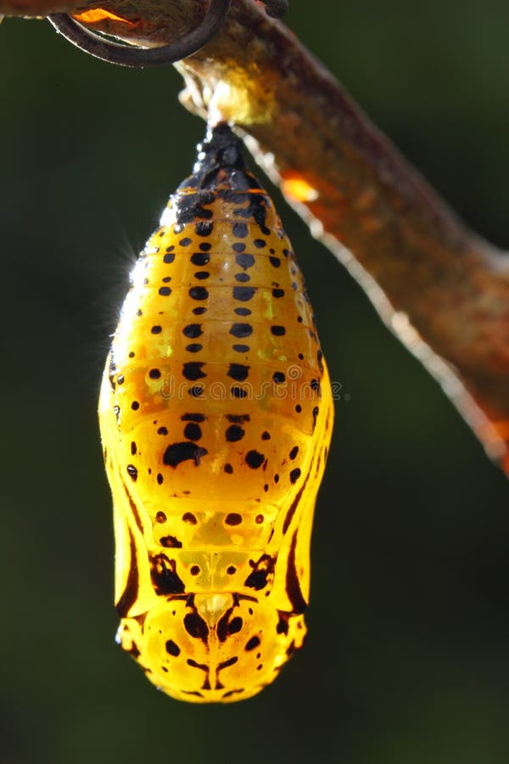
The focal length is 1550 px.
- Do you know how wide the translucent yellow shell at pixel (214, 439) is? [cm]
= 1.1
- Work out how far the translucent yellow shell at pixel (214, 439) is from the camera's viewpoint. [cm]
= 7.3
